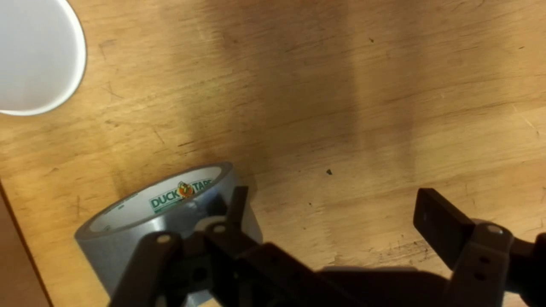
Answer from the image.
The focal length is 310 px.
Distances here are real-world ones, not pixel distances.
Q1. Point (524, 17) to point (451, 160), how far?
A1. The segment joining point (524, 17) and point (451, 160) has a length of 107 millimeters.

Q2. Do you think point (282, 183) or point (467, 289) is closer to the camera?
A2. Depth-wise, of point (282, 183) and point (467, 289), the nearer is point (467, 289).

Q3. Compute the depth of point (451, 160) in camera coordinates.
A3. By my estimate, point (451, 160) is 233 millimeters from the camera.

